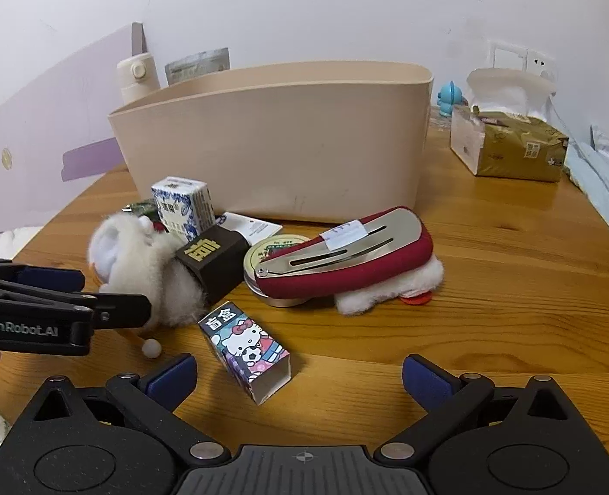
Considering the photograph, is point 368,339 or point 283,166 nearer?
point 368,339

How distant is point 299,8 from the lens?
548mm

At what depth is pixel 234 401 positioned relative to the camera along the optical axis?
5.99 inches

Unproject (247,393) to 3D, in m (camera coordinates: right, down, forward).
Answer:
(-0.030, 0.074, 0.152)

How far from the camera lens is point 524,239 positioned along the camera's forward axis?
238mm

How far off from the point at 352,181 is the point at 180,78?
0.409 m

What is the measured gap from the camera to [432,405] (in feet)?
0.326

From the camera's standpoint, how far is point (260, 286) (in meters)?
0.182

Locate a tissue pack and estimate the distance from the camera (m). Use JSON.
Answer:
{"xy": [511, 146], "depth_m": 0.301}

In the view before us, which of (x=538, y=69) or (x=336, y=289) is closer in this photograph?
(x=336, y=289)

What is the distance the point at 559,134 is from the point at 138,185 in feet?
1.605

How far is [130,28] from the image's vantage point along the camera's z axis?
57.2 cm

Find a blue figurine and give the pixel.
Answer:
(450, 98)

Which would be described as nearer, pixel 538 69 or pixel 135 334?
pixel 135 334

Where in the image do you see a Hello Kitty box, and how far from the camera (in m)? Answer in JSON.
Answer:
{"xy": [248, 349], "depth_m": 0.150}

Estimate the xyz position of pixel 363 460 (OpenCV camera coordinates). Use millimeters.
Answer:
(11, 40, 51)

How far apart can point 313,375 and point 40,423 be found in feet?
0.444

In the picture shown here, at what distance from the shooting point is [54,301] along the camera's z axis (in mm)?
119

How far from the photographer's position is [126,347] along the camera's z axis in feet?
0.609

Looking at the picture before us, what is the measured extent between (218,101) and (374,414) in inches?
8.55
